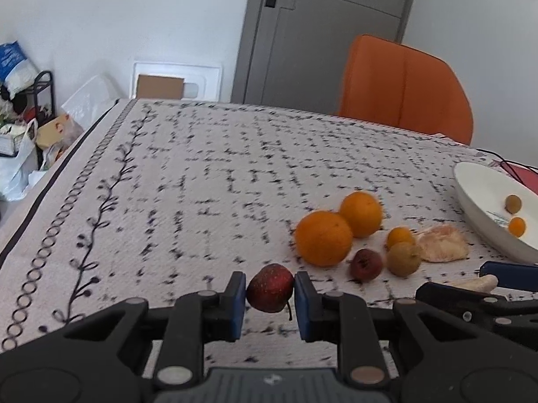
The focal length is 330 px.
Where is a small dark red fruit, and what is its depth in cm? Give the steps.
Position in the image: (269, 290)
Edges: (266, 312), (279, 264)
Apparent span = √((279 - 266)² + (312 - 264)²) = 50 px
Actual span ≈ 2.2 cm
Distance = focal length × actual span / apparent span = 330 × 2.2 / 50 = 14.5 cm
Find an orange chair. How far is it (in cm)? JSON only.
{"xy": [406, 88], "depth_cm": 83.9}
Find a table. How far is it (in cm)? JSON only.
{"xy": [196, 181], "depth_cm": 29.9}
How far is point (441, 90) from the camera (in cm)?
84.1
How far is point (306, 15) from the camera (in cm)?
148.4
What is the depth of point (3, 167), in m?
1.14
